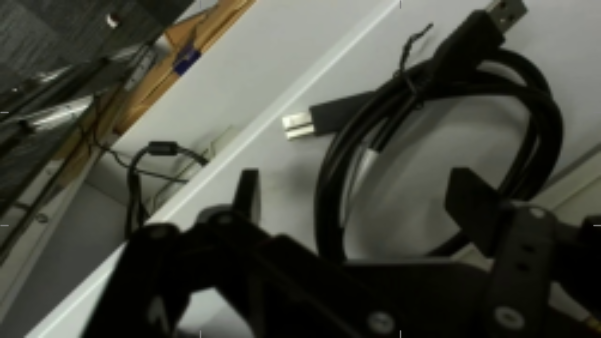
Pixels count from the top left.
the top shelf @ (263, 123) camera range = 17.8 centimeters
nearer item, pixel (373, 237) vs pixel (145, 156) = pixel (373, 237)
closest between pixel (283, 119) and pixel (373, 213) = pixel (283, 119)
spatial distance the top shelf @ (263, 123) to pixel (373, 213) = 9.1 centimeters
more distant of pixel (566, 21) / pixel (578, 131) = pixel (578, 131)
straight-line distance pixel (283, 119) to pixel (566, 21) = 15.9 centimeters
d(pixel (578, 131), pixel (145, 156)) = 45.9 centimeters
